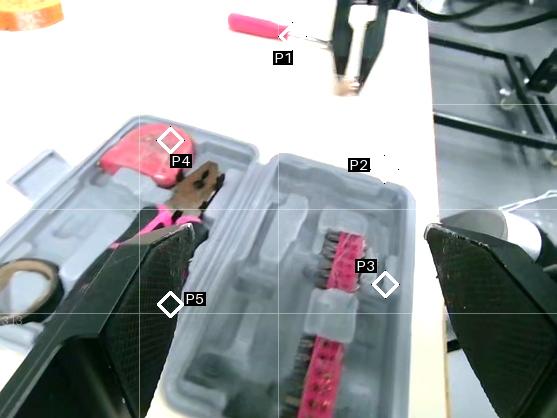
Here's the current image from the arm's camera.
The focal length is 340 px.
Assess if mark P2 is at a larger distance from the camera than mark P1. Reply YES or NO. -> NO
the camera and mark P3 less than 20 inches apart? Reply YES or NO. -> YES
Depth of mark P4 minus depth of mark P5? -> ~7.6 inches
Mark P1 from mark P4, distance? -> ~11.6 inches
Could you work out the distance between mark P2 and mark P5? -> ~10.6 inches
